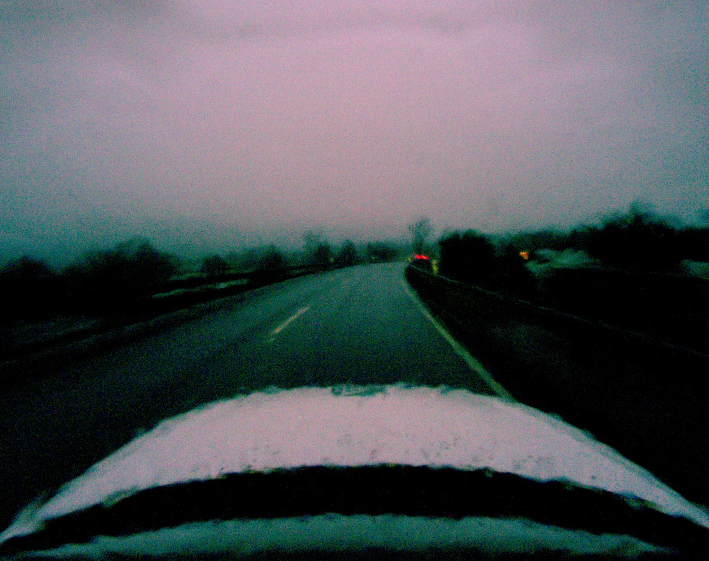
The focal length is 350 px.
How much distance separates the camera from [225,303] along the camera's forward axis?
14607 millimetres

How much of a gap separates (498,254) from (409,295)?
30.1 m

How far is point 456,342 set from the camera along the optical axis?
627 centimetres

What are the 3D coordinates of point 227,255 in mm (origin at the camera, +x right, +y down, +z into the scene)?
(-5418, -1054, 14736)

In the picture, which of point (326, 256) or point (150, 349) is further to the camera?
point (326, 256)

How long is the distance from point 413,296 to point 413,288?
3576 millimetres

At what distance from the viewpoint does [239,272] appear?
49.7 feet

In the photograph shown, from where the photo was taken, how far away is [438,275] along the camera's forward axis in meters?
13.5

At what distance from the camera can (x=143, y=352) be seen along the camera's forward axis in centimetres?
553

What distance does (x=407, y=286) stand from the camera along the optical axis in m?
15.5

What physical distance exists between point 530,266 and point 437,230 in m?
31.5

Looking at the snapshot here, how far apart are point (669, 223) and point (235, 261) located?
2213 centimetres

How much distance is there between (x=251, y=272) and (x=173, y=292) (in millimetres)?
4581

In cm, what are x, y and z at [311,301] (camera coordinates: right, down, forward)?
(-128, 63, 1059)

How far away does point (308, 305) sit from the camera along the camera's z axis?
10375 mm

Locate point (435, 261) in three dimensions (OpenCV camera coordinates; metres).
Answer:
(3.16, -0.72, 13.46)

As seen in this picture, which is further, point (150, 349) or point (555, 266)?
point (555, 266)

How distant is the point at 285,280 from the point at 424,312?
1177cm

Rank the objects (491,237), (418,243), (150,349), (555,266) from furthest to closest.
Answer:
(491,237) > (418,243) > (555,266) > (150,349)

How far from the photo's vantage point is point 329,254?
3703 cm

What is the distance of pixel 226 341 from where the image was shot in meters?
5.98

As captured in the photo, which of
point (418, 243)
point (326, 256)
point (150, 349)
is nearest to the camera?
point (150, 349)

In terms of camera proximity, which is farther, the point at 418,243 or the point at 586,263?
the point at 418,243
